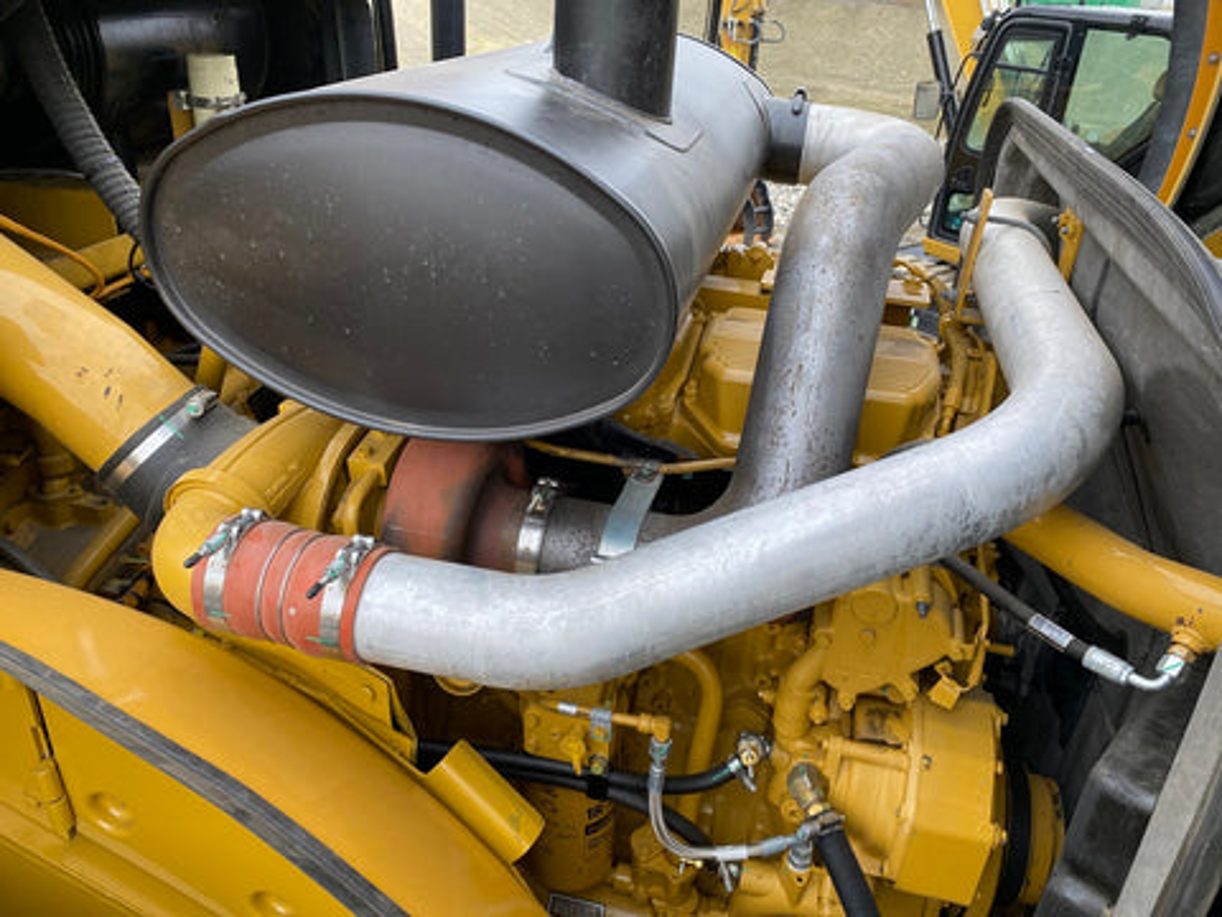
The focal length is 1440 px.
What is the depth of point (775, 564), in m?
1.18
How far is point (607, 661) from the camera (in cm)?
120.8
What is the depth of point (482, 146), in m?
1.14
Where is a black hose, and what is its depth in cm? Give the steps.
Location: (566, 770)
Edges: (418, 750), (726, 783)
Size in the image = √((726 − 418)² + (783 − 750)²) = 310 px
True size ≈ 32.7 cm
Depth = focal length × true size / size in the image = 1440 × 32.7 / 310 = 151.9 cm
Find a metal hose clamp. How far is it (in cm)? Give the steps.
Location: (337, 587)
Edges: (319, 643), (357, 536)
Size in the image = √((357 − 319)² + (643 − 536)²) = 114 px
True size ≈ 9.9 cm
Depth = focal length × true size / size in the image = 1440 × 9.9 / 114 = 125.1 cm
